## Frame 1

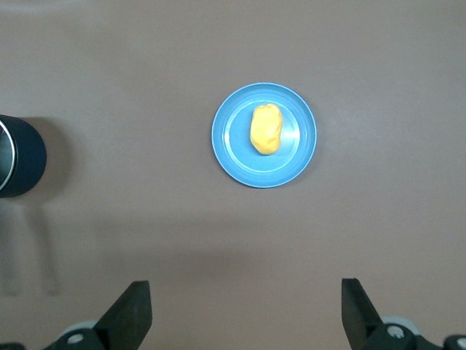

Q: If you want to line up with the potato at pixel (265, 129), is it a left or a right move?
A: right
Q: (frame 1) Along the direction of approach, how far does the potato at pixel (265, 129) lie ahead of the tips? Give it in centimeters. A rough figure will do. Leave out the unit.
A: 43
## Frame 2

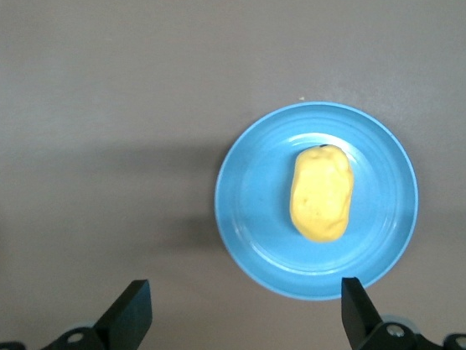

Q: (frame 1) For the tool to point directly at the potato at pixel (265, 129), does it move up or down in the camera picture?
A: up
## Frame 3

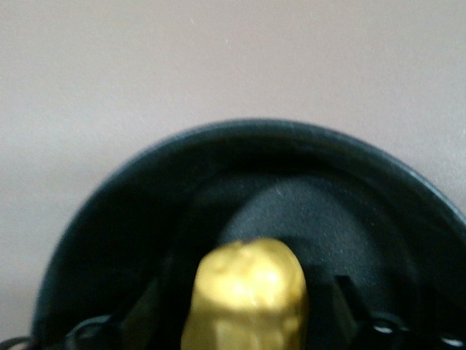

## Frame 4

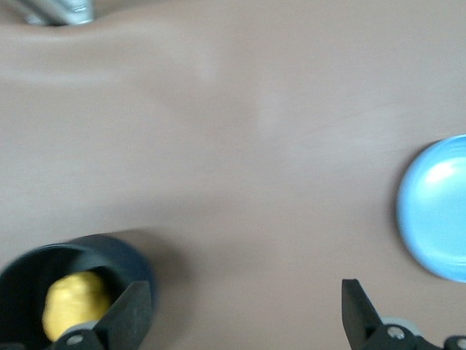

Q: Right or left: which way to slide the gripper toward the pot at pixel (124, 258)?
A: left
